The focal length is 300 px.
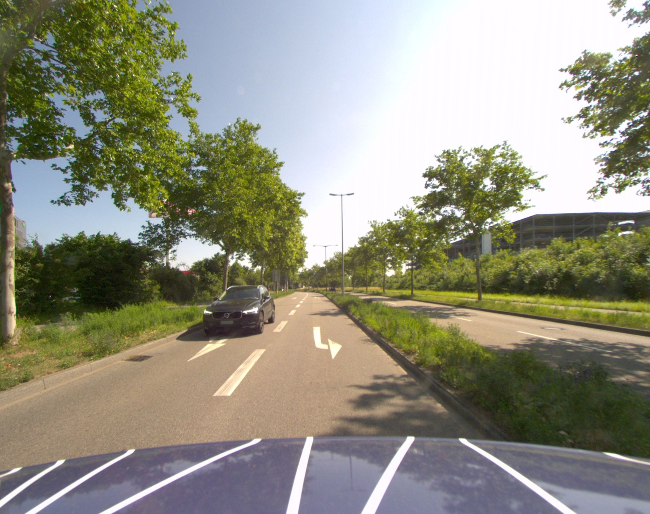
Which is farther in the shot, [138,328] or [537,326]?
[537,326]

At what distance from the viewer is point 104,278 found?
1746cm

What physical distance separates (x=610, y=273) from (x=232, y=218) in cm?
2760

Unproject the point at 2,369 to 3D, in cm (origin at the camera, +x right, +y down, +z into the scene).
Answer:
(-601, 207, 505)

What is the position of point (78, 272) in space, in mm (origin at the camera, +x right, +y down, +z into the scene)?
(-16230, 989, 18698)

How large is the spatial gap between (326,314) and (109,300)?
45.6 ft

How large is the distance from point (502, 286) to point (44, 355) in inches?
1640

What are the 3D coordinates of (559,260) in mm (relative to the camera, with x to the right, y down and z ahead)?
(25995, 575, 34765)

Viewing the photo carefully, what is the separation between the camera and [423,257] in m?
34.7

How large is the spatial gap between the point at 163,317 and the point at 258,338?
4.92 m

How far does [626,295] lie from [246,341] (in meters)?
26.5

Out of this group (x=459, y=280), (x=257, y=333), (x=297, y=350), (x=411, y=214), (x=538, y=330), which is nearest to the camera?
(x=297, y=350)

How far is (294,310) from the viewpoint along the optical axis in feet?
64.8

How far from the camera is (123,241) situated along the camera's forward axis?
65.9ft

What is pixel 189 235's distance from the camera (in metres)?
21.1

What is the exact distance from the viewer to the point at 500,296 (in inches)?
1305

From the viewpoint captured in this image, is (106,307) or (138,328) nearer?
(138,328)

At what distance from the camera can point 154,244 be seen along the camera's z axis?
1930cm

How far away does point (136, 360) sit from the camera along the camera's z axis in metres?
6.77

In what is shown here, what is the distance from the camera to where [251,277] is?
6368cm

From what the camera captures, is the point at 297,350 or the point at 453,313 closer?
the point at 297,350

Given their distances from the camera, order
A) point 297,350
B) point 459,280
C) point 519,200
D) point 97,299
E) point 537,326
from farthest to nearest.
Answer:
point 459,280 > point 519,200 > point 97,299 > point 537,326 > point 297,350

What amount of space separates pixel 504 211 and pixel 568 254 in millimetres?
19927
